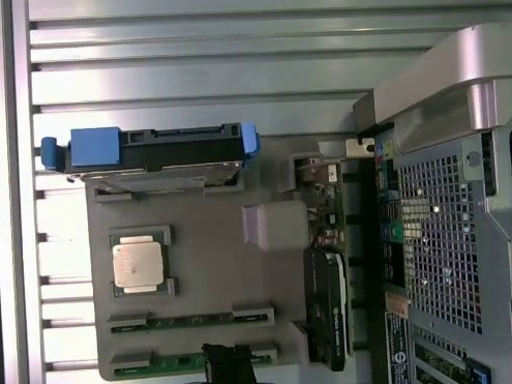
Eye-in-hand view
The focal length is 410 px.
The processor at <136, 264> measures 5 cm across.
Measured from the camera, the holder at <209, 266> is 37 cm away.
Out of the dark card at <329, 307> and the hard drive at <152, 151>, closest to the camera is the hard drive.
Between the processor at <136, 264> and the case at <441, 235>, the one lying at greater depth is the processor.
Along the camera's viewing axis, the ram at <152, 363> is 36 cm out.
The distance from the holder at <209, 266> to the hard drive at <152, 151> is 17 cm.
